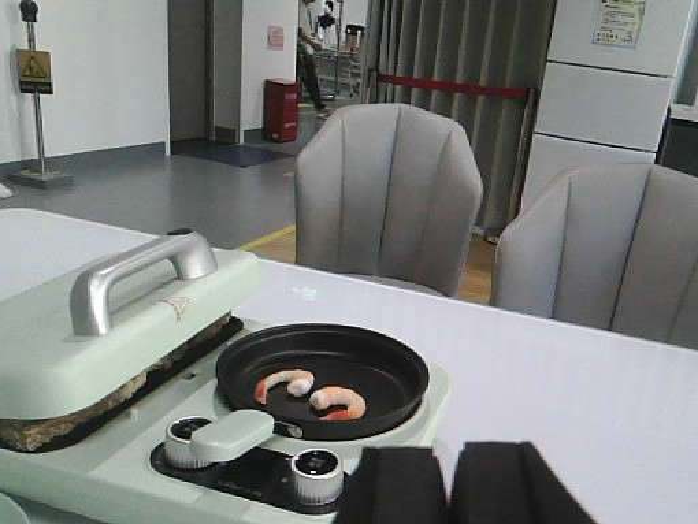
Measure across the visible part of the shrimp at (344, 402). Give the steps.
Real size ≈ 4.0 cm
Opposite edges: (311, 402), (364, 402)
Apparent size = 364 - 311 = 53 px
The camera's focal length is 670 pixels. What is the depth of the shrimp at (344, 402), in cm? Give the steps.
Distance from the camera = focal length × real size / apparent size = 670 × 4.0 / 53 = 50.6 cm
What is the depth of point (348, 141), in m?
1.785
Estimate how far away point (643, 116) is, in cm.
305.2
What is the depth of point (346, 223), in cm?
183.0
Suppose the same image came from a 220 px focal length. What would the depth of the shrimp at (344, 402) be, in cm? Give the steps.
Distance from the camera = focal length × real size / apparent size = 220 × 4.0 / 53 = 16.6 cm
